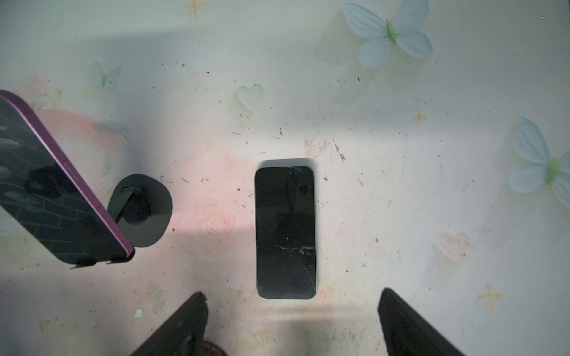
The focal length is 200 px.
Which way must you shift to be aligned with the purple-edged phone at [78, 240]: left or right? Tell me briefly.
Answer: That's left.
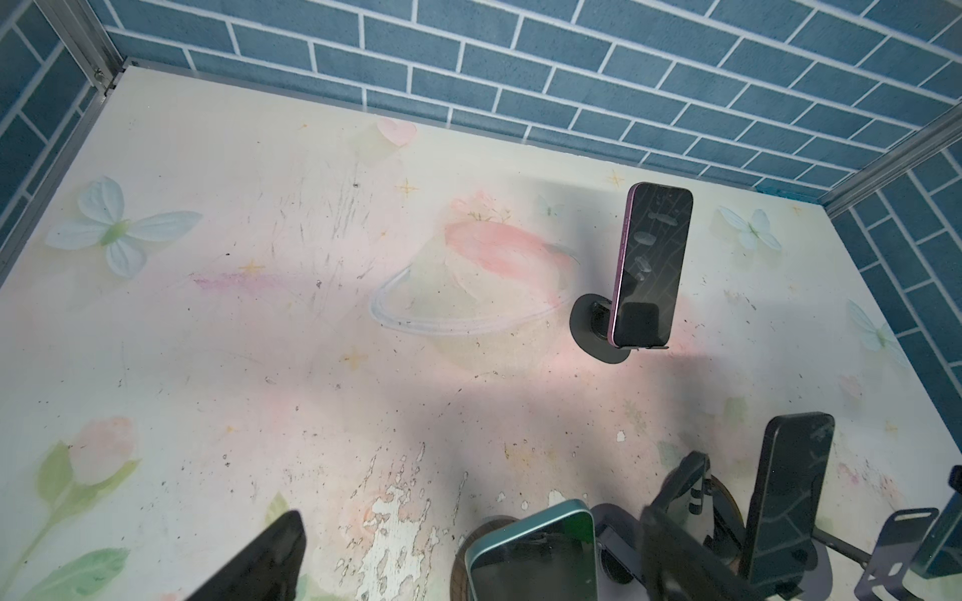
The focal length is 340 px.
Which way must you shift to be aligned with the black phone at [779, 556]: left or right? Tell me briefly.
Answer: That's right.
